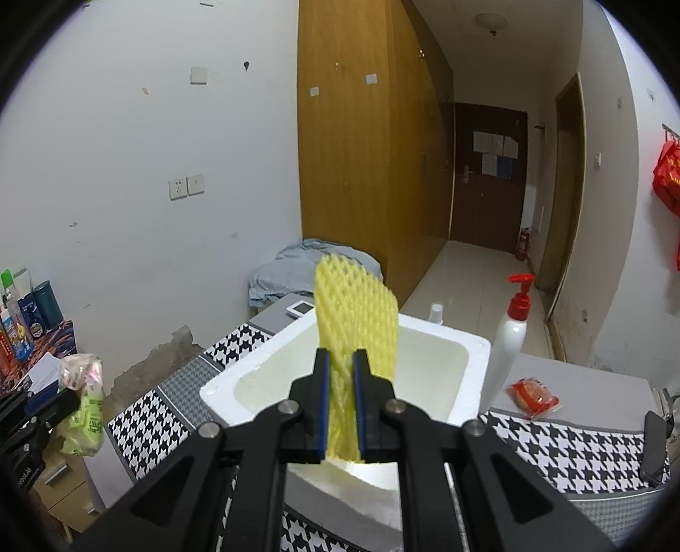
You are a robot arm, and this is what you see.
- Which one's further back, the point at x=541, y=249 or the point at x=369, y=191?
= point at x=541, y=249
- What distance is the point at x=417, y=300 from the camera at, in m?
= 2.08
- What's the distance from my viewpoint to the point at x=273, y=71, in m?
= 1.04
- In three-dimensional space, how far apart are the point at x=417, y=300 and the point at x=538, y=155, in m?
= 2.73
